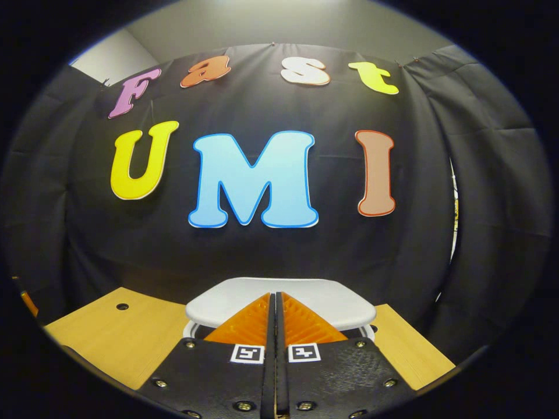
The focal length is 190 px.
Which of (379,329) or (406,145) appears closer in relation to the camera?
(379,329)

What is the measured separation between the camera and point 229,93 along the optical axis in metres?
0.497

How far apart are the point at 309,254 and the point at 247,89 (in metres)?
0.634

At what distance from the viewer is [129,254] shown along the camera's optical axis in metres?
0.489

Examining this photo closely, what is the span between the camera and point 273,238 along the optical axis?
48.3 cm

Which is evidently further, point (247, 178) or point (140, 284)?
point (140, 284)

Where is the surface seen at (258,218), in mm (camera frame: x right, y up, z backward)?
(-53, -26, -472)

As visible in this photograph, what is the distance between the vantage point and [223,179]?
0.468 metres

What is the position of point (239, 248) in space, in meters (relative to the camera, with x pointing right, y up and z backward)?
(-0.109, -0.121, -0.486)

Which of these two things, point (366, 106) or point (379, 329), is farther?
point (366, 106)

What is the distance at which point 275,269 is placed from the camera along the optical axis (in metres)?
0.497

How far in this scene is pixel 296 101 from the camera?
49.5cm

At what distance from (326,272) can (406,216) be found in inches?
13.75

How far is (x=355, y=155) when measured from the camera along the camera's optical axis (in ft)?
1.603

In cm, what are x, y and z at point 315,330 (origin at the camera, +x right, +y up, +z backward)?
(2.1, -7.8, -8.3)

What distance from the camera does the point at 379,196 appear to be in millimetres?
504

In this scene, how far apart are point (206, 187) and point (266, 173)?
0.554 ft

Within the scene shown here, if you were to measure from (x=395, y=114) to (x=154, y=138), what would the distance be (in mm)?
851

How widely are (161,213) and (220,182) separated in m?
0.223

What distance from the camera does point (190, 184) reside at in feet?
1.573

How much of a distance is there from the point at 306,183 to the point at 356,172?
16.0 cm
